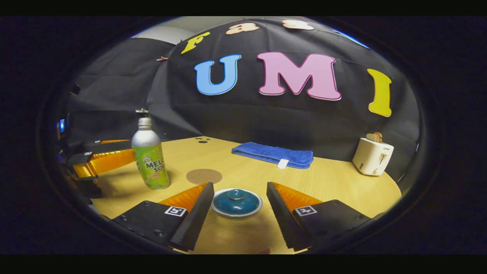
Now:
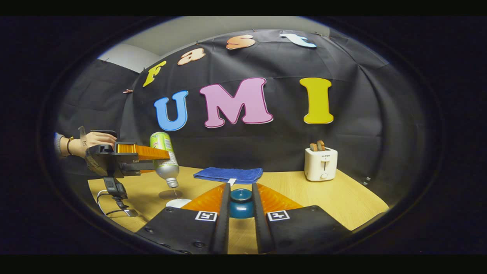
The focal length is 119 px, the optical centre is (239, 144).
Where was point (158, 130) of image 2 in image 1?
[194, 94]
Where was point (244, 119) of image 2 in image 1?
[309, 91]
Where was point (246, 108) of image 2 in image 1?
[313, 80]
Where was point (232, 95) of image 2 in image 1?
[298, 65]
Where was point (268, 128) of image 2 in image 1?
[333, 107]
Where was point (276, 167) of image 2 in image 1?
[328, 154]
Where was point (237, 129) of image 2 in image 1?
[297, 102]
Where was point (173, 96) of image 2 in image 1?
[221, 59]
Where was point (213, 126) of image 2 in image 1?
[269, 93]
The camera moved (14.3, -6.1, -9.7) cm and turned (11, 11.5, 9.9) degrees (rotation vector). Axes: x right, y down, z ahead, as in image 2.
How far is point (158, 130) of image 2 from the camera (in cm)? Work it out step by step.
Match in image 1: (194, 94)
Lens distortion: too large to triangulate
Depth ≈ 74.8 cm
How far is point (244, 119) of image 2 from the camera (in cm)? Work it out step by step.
Match in image 1: (309, 91)
Lens distortion: too large to triangulate
Depth ≈ 56.6 cm
